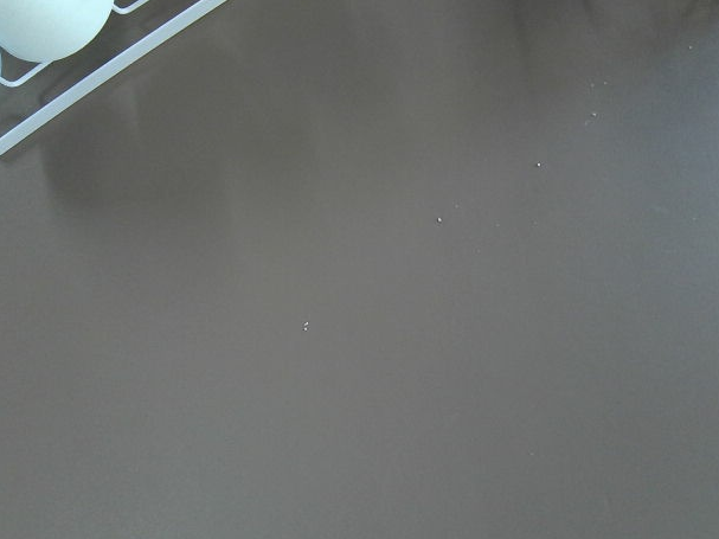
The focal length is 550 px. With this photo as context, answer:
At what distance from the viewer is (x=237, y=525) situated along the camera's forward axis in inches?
14.14

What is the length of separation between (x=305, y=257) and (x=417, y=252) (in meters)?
0.07

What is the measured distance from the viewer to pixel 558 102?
14.20 inches

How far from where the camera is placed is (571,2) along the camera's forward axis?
36.3 centimetres

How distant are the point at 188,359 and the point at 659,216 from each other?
12.58 inches

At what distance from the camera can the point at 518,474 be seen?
35.2cm

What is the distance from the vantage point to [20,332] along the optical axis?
36.7 centimetres

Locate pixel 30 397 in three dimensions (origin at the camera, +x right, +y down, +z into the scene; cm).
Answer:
(-21.9, 8.5, 36.6)

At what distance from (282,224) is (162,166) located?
0.294ft

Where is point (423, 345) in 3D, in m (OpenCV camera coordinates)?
(0.042, 0.049, 0.358)

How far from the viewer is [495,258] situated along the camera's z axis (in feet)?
1.18

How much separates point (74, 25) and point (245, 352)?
21.0 cm

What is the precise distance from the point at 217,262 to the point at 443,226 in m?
0.15

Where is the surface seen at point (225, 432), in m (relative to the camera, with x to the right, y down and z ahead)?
(-0.088, 0.107, 0.361)

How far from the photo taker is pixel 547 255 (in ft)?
1.17

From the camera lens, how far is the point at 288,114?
1.203 feet

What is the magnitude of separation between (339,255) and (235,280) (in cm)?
7.1

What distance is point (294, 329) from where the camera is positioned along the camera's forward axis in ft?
1.19
